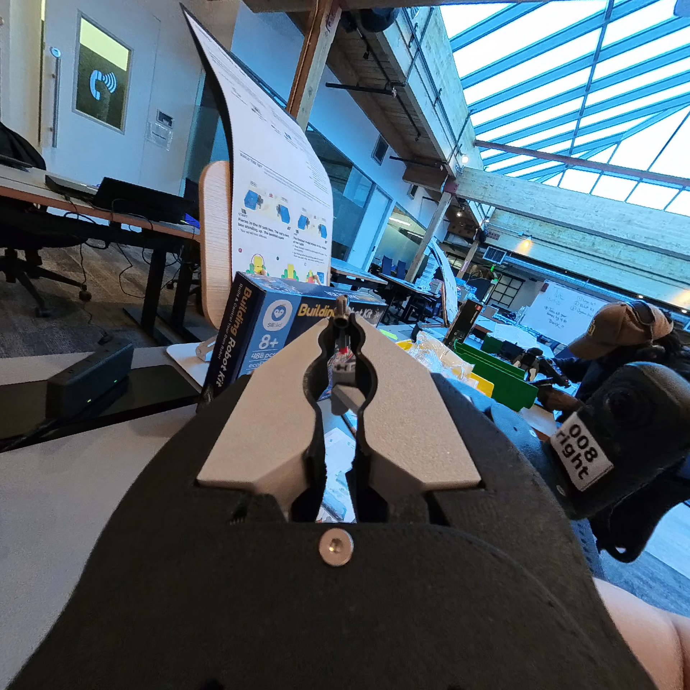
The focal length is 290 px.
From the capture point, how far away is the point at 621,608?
270 millimetres

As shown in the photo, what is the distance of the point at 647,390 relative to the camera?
149 millimetres

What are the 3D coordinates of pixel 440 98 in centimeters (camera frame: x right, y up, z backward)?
(149.5, 387.5, -455.4)

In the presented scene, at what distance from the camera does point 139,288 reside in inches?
98.79

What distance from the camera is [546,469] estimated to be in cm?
18.1

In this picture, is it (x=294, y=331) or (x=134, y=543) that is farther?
(x=294, y=331)

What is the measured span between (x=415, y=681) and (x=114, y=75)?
4.898m

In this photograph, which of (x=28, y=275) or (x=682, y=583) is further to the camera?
(x=28, y=275)

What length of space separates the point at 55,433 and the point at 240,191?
37.0 cm

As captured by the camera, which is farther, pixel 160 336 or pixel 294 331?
pixel 160 336

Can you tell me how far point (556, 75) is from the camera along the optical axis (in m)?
4.489

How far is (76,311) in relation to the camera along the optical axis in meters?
1.841

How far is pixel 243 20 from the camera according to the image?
325.0 centimetres

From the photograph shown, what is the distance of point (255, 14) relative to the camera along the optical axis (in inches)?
130.43

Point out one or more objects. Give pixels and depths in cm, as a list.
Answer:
- blue cardboard kit box [254, 328]: 34.7 cm
- curved white instruction sheet [276, 179]: 46.5 cm

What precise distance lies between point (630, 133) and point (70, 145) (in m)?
8.127

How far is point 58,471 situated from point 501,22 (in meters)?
6.124

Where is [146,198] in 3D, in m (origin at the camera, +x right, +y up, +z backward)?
(-0.891, 0.655, -1.298)
